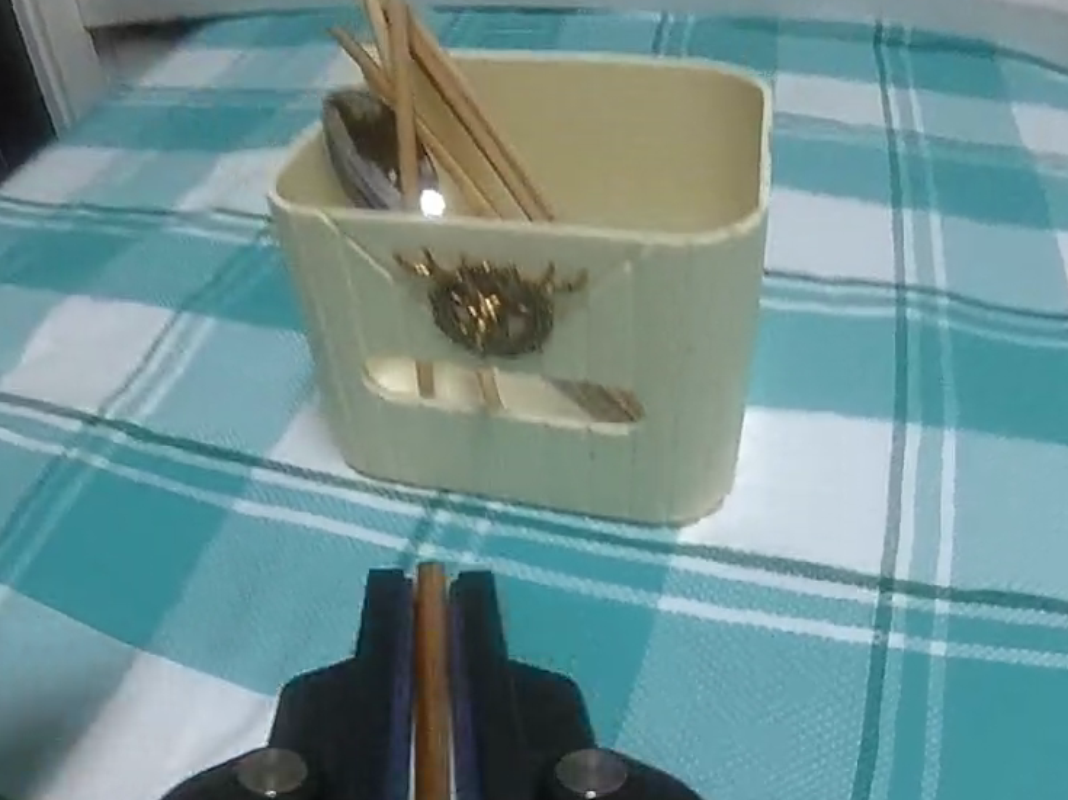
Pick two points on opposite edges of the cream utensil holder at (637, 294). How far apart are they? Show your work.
Physical size ≈ 15.0 cm
Edges: (287, 261), (759, 299)
Size in pixels = √((759 − 287)² + (299 − 261)²) = 474 px
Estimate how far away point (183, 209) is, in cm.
54.3
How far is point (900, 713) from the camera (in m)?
0.240
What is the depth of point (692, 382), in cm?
26.8
